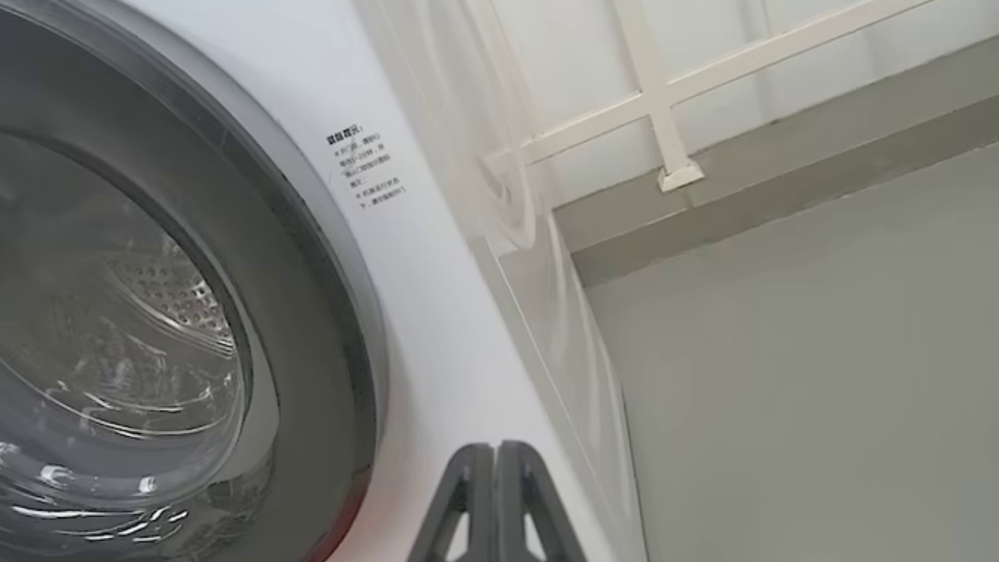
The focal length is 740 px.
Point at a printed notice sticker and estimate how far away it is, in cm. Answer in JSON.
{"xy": [361, 155], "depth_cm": 41.2}
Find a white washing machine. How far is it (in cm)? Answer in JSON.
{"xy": [14, 129], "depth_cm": 40.3}
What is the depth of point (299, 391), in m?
0.446
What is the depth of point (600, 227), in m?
1.195
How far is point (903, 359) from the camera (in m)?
0.741
